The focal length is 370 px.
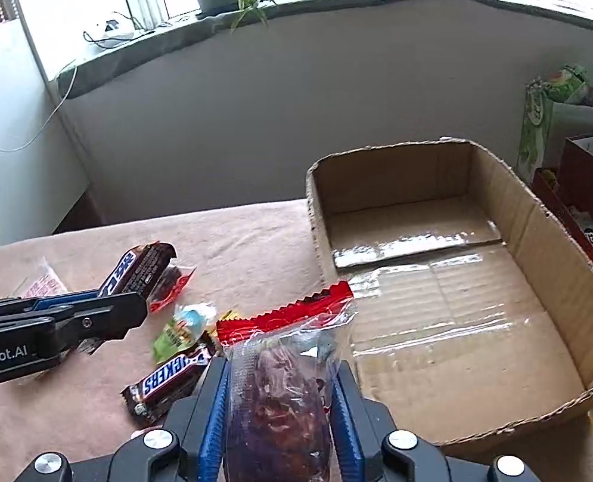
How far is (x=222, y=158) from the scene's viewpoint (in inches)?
32.78

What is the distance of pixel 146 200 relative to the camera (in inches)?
36.01

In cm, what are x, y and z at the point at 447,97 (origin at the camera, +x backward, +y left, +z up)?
(-70.9, -32.7, 31.6)

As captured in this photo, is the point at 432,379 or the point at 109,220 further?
the point at 109,220

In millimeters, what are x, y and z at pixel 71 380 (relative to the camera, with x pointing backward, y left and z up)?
(-254, 191, -115)

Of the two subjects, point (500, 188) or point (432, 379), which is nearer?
point (432, 379)

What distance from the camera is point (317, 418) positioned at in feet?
0.295

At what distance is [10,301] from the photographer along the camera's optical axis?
0.163m

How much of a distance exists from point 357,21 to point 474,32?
24.5 cm

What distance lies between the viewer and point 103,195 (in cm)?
91.0

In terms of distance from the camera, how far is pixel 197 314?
269 mm

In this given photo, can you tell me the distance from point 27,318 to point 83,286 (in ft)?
0.844

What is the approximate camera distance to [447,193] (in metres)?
0.350

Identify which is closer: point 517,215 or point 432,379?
point 432,379

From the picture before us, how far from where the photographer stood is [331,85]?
714mm

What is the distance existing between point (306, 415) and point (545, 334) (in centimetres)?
21.3

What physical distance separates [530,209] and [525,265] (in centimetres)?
4.5

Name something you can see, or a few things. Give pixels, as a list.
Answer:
- open cardboard box (571, 233)
